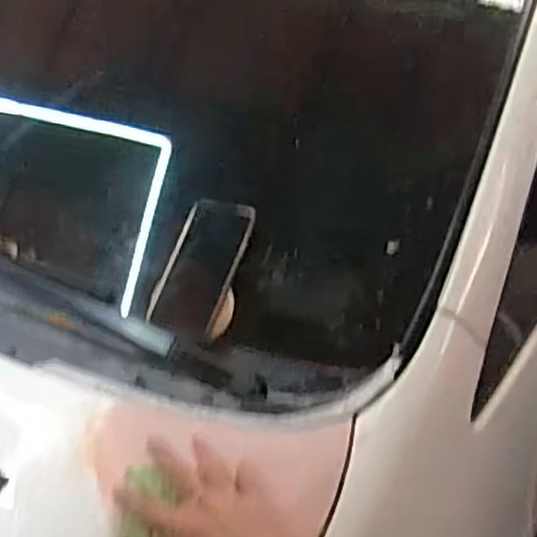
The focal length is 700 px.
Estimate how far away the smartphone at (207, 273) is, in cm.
80.4
